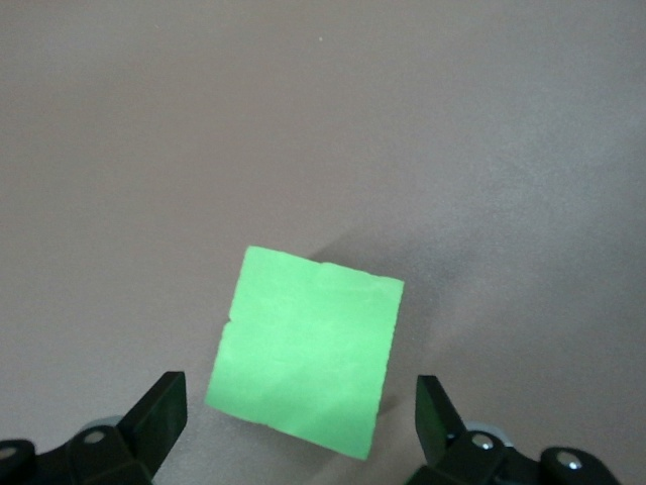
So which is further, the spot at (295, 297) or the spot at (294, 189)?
spot at (294, 189)
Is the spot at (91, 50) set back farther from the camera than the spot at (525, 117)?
yep
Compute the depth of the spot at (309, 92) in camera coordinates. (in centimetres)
22.9
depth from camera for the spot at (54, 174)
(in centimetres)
23.1
